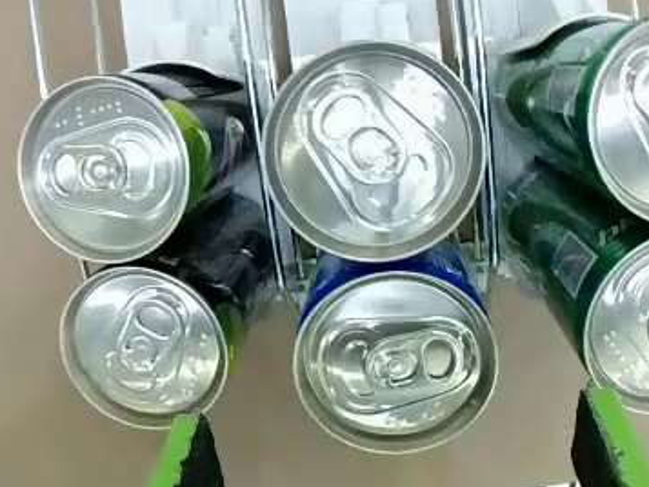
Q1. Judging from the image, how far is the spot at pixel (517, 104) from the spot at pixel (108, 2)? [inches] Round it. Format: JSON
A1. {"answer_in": 7}

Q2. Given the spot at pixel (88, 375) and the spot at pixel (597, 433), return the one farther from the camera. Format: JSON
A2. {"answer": "spot at pixel (88, 375)"}

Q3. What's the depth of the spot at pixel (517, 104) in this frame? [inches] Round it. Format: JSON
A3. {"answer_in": 9}

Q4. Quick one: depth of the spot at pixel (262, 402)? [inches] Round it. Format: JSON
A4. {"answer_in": 13}

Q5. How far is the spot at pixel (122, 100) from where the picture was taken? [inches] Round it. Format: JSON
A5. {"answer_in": 6}

